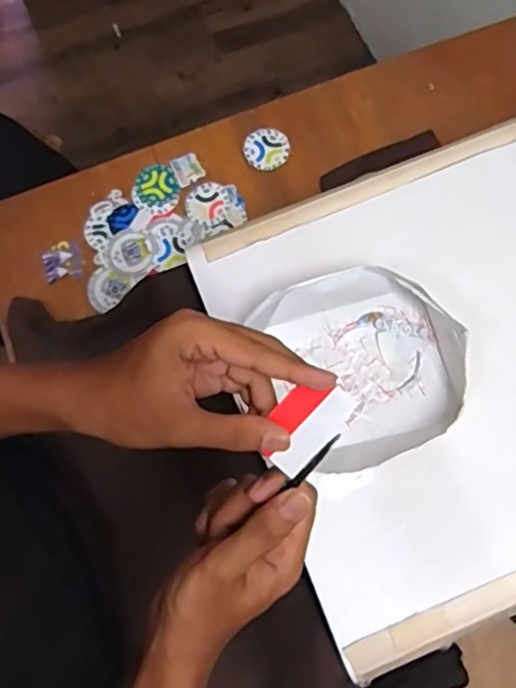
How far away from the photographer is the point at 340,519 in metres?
0.547

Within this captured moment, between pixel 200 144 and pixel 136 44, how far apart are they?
111.3cm

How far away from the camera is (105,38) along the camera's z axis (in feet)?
5.563

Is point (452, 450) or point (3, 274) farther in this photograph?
point (3, 274)

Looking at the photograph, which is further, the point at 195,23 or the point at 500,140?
the point at 195,23

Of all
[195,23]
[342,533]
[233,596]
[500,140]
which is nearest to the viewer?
[233,596]

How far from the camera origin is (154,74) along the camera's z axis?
5.553ft

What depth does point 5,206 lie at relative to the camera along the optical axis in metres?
0.764

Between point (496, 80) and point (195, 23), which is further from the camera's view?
point (195, 23)

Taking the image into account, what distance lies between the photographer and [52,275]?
75.3 centimetres

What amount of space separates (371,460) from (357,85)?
52.3 centimetres

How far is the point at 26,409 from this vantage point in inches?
14.90

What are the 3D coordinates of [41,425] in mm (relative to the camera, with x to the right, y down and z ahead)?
(-131, 48, 386)

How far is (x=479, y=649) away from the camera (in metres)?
0.676

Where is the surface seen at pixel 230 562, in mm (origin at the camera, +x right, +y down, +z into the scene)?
(-16, 123, 372)

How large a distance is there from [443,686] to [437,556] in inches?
7.94

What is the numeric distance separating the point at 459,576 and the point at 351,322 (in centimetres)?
22.8

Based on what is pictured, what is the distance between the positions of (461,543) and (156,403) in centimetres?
31.7

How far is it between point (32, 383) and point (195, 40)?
1.608 meters

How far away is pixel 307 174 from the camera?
784 mm

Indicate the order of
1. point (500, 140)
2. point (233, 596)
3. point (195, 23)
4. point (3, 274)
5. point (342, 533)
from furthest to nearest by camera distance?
point (195, 23) > point (3, 274) > point (500, 140) > point (342, 533) > point (233, 596)

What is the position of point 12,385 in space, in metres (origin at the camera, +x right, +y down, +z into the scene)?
(-0.147, 0.024, 0.378)

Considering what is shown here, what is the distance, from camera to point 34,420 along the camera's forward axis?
383 mm
